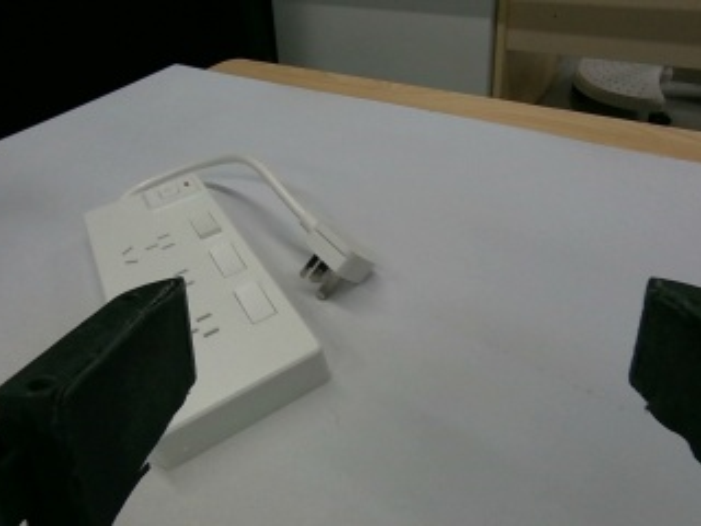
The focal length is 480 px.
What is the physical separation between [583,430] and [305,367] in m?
0.13

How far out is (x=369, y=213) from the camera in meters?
0.34

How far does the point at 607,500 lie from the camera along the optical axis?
180mm

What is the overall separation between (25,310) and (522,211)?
0.33m

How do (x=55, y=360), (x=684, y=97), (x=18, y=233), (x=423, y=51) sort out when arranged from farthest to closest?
(x=684, y=97) → (x=423, y=51) → (x=18, y=233) → (x=55, y=360)

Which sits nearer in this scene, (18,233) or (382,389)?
(382,389)

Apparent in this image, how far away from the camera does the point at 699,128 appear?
147.2cm

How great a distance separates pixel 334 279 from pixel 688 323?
0.714ft

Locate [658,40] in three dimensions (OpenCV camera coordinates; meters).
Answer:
(0.755, -0.545, 1.132)

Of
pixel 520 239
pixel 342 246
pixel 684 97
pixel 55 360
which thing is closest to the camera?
pixel 55 360

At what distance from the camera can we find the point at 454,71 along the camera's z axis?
144.8cm

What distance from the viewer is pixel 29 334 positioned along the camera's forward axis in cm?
29.1

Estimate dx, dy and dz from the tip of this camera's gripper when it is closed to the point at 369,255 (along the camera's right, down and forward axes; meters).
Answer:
(0.000, -0.013, 0.197)

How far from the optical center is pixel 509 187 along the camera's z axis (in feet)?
1.14

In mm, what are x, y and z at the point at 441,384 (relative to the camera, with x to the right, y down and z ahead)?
(44, 59, 228)

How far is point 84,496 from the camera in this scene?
61mm

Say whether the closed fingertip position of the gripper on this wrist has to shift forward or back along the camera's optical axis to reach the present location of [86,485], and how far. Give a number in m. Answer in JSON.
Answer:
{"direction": "back", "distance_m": 0.050}

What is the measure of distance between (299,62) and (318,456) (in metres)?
1.73

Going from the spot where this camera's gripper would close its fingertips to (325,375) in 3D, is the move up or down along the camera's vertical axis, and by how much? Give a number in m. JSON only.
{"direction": "down", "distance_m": 0.047}

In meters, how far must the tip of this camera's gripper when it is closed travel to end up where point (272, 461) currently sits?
0.13

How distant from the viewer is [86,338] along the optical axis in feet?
0.23

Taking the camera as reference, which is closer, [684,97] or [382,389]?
[382,389]

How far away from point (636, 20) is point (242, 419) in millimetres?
1362

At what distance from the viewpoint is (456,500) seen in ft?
0.61

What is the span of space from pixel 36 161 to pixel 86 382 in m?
0.51

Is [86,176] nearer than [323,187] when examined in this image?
No

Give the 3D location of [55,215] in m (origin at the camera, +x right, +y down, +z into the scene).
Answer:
(-0.240, -0.038, 0.393)
